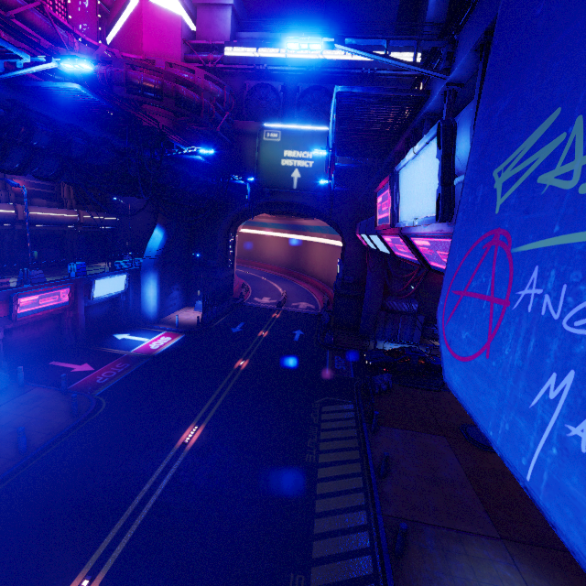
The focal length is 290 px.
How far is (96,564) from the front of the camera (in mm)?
7953

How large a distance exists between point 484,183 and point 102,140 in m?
15.2

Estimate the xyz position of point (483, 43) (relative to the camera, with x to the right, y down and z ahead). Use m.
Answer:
(2.94, -3.84, 4.51)

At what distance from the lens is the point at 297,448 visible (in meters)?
12.9

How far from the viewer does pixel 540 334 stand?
2330 millimetres

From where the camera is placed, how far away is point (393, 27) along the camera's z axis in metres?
33.5

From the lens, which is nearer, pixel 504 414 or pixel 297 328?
pixel 504 414

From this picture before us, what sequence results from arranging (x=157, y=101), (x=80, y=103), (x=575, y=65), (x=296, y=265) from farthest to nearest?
(x=296, y=265), (x=157, y=101), (x=80, y=103), (x=575, y=65)

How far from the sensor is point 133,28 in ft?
85.2

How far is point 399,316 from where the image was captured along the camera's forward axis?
2662 centimetres

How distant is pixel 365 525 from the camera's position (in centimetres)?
979

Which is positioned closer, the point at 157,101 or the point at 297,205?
the point at 157,101

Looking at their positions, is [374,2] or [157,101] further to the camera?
[374,2]

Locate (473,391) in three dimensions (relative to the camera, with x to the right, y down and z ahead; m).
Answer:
(1.98, 1.08, 3.20)

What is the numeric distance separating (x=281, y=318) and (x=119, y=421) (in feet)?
64.2

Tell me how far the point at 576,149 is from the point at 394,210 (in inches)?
245

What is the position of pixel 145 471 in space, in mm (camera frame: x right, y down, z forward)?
(-5556, 6691, 11008)

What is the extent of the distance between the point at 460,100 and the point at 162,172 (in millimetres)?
16537

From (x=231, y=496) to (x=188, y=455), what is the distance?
2704mm

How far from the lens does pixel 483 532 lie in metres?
9.74

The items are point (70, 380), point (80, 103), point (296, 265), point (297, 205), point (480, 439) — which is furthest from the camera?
point (296, 265)

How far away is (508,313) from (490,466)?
14013 mm

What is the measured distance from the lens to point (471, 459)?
13.1 meters
